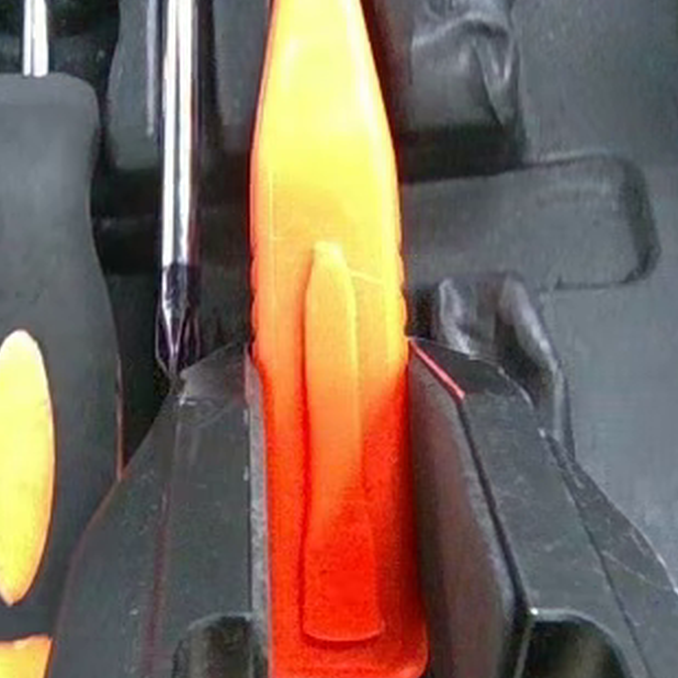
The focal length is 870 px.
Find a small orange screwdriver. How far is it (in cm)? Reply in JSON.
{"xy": [325, 194], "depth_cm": 9.2}
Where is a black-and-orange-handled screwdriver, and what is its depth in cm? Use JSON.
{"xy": [27, 391], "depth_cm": 10.2}
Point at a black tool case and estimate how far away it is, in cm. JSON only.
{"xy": [665, 18], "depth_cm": 12.3}
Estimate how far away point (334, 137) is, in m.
0.09
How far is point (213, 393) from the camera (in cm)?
8.4
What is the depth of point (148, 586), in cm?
6.2
